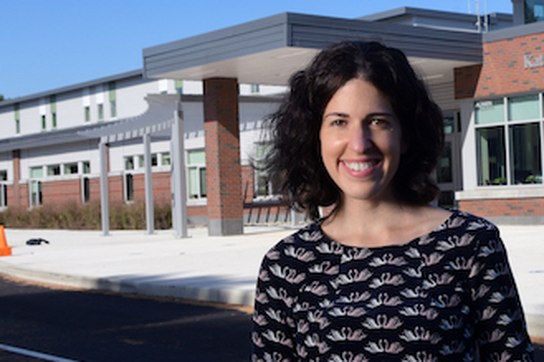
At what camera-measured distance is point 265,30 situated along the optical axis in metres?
23.9

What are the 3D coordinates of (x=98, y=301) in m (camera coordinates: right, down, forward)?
(-2.47, 1.74, 15.63)

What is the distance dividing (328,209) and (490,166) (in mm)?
26415

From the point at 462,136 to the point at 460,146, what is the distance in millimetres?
633

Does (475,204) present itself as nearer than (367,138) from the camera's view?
No

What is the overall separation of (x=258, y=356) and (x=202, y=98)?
28135 mm

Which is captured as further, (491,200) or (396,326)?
(491,200)

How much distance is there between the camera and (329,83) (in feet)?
7.55

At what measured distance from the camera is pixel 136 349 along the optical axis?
34.9 feet

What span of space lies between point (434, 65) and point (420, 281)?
86.3ft

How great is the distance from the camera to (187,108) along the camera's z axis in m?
33.0

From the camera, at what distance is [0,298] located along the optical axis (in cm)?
1684

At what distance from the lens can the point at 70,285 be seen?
18.8 metres

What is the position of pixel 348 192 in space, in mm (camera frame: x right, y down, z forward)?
(160, 24, 2205)

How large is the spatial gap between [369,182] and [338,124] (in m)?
0.15

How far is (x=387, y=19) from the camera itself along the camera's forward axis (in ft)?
133

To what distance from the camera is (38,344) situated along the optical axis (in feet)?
37.3

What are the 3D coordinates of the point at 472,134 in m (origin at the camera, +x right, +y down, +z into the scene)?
(5.47, -1.28, 28.35)

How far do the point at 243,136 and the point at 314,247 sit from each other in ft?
139

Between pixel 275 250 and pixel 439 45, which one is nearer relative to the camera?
pixel 275 250

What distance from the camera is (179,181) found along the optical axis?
3043 centimetres

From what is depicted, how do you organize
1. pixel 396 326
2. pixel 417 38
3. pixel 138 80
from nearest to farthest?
pixel 396 326 → pixel 417 38 → pixel 138 80

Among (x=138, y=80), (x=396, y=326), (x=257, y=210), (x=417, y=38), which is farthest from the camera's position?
(x=138, y=80)
